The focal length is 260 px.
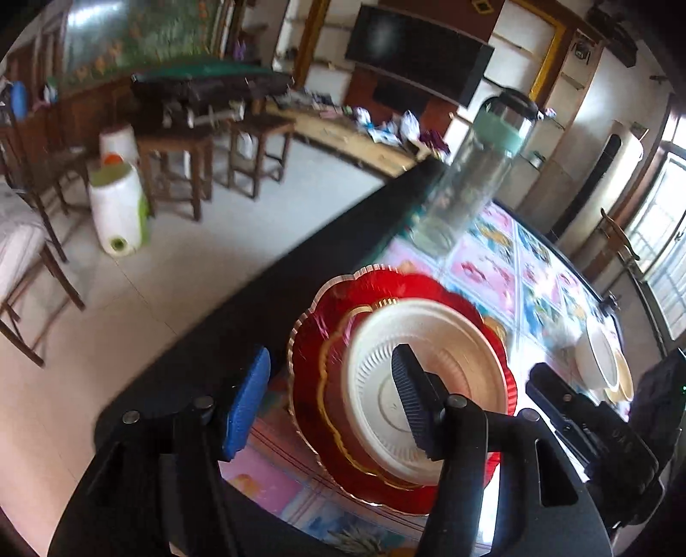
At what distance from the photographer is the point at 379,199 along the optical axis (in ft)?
1.303

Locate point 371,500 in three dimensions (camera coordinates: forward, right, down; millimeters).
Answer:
(108, 23, 122)

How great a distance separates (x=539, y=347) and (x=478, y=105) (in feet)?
7.553

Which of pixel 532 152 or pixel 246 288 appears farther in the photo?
pixel 532 152

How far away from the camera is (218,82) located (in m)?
1.009

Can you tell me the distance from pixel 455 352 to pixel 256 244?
47.81 inches

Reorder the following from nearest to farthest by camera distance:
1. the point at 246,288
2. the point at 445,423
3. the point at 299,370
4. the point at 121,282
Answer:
the point at 445,423
the point at 299,370
the point at 246,288
the point at 121,282

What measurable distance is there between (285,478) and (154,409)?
4.07 inches

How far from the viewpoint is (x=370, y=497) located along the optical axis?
0.359ft

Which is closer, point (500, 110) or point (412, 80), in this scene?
point (500, 110)

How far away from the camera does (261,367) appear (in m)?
0.099

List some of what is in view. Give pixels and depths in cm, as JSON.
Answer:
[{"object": "cream ribbed disposable plate", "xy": [471, 364], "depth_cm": 19.2}]

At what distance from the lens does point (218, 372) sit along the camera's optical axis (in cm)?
17.6

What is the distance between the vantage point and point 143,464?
1.69 inches

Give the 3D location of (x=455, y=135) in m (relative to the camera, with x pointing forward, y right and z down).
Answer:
(1.933, 1.143, -1.319)

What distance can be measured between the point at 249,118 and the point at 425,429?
5.447ft

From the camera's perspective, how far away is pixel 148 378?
15.4 cm

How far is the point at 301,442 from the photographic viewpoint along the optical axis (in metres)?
0.159
